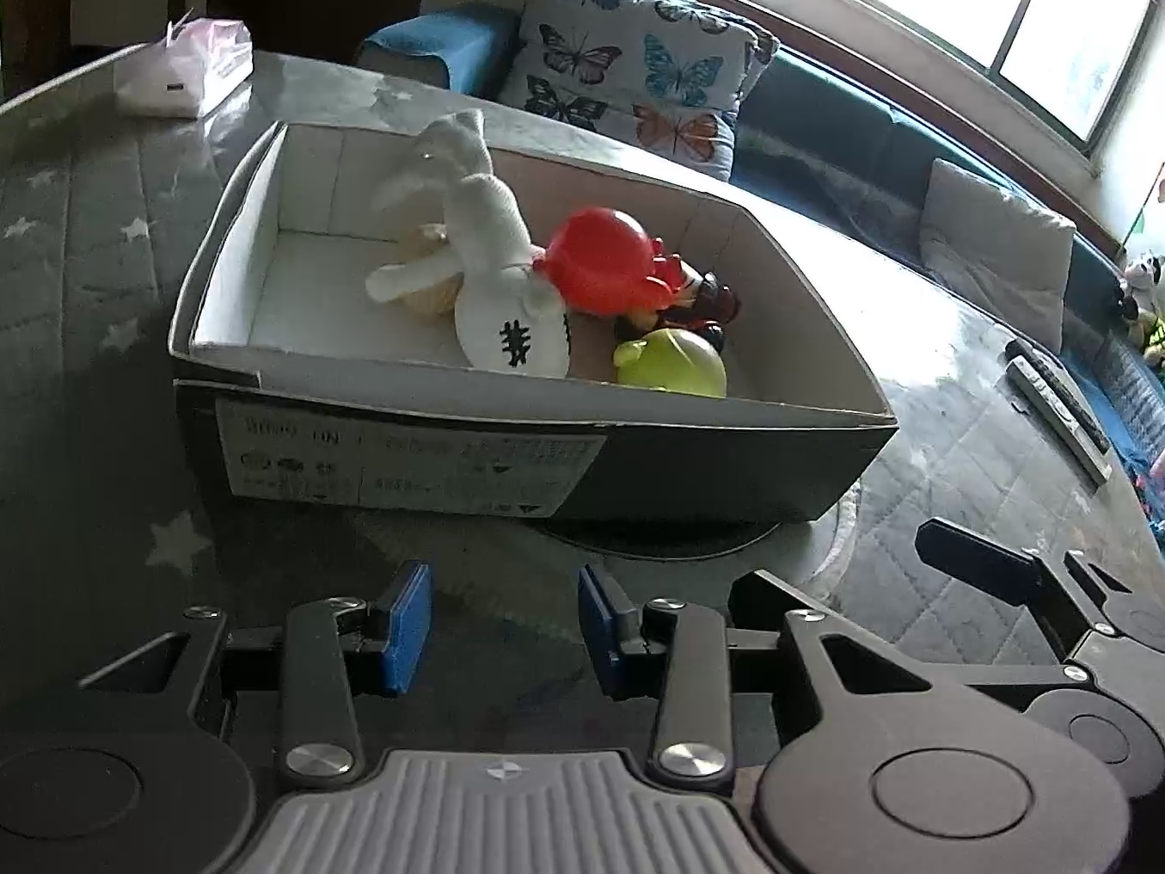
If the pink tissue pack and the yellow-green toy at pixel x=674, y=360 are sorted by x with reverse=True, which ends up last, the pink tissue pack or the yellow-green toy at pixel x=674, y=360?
the pink tissue pack
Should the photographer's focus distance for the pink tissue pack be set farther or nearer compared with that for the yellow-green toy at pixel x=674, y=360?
farther
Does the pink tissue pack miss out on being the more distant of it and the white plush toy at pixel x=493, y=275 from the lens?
no
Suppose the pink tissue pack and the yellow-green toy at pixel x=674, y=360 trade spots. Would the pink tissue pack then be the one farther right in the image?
yes
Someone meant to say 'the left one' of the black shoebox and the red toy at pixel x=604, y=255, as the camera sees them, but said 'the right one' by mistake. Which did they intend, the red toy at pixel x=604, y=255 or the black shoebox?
the black shoebox
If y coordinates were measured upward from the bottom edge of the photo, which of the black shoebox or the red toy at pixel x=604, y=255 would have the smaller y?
the black shoebox
